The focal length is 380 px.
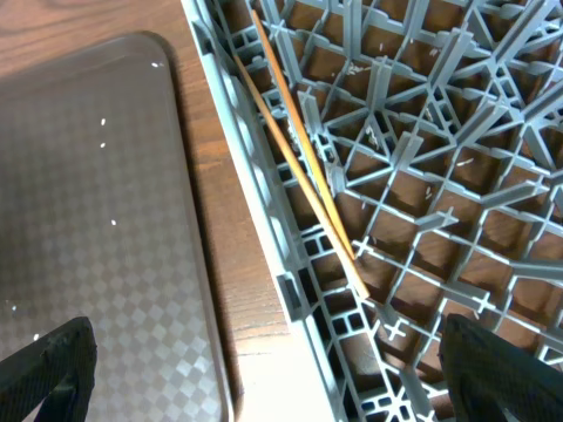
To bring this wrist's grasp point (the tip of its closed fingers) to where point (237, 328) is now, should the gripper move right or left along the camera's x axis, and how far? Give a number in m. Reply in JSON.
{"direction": "left", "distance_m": 0.036}

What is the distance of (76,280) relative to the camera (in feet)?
1.21

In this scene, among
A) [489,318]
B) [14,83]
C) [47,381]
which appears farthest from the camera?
[14,83]

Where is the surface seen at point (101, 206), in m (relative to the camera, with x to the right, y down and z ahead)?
(-0.179, -0.004, 0.371)

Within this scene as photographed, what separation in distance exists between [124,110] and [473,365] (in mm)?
381

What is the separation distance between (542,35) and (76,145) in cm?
43.1

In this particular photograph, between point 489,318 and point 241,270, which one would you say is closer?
point 489,318

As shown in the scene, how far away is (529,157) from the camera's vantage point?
0.983 ft

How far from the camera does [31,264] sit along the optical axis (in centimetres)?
37.9

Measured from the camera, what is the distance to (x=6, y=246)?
1.267 ft

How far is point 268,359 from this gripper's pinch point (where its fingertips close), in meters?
0.25

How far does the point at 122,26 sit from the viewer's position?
0.39 meters

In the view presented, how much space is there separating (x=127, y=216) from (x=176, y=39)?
18.5cm

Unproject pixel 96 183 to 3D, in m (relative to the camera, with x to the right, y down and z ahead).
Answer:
(-0.185, -0.028, 0.375)

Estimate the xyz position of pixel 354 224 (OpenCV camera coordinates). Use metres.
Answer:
(0.062, 0.011, 0.325)

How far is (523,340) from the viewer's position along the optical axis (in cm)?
29.3

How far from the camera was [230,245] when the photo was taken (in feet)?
1.14

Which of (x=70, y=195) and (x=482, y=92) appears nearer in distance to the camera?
(x=482, y=92)

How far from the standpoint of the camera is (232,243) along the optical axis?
0.35 m

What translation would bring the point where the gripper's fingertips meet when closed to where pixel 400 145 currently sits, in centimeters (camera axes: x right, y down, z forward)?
(9.3, -8.4, 19.7)

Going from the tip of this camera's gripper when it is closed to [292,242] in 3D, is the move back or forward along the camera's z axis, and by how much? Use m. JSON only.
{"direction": "forward", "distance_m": 0.192}

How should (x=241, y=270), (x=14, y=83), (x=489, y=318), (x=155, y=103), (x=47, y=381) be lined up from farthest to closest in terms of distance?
(x=14, y=83), (x=155, y=103), (x=241, y=270), (x=489, y=318), (x=47, y=381)

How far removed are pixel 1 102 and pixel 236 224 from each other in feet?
1.00

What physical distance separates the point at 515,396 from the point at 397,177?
0.862ft

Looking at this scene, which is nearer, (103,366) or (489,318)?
(489,318)

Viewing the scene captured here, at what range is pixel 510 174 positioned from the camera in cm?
30.0

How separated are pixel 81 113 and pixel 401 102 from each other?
0.32m
